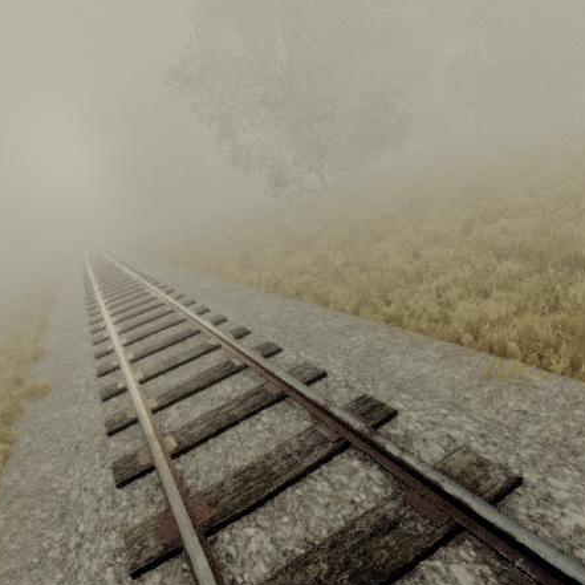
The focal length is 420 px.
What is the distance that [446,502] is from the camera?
2.66 meters

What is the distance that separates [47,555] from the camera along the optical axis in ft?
11.7

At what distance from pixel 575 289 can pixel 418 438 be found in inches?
150

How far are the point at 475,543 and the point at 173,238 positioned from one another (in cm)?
3487

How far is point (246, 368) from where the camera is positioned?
5762 millimetres

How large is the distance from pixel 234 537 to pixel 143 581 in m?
0.68

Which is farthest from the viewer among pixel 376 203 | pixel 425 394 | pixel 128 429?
pixel 376 203

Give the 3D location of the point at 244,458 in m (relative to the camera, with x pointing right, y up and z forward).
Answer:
(-0.45, -1.57, 3.85)

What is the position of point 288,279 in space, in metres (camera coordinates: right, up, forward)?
(-0.11, 0.28, 10.81)

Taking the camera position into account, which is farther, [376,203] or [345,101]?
[345,101]

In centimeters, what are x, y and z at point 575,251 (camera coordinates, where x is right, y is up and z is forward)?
(467, 64, 719)

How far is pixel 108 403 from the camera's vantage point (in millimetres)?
6023

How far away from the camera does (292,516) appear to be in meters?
3.02

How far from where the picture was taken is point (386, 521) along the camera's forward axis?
268cm

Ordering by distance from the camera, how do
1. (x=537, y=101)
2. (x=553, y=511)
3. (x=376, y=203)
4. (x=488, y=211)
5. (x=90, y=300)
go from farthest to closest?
(x=537, y=101)
(x=376, y=203)
(x=90, y=300)
(x=488, y=211)
(x=553, y=511)

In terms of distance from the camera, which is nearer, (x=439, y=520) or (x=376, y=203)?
(x=439, y=520)

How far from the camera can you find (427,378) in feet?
14.8

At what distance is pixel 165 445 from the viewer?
4.34 metres

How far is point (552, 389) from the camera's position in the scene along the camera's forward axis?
3803mm

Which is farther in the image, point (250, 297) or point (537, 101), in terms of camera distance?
point (537, 101)
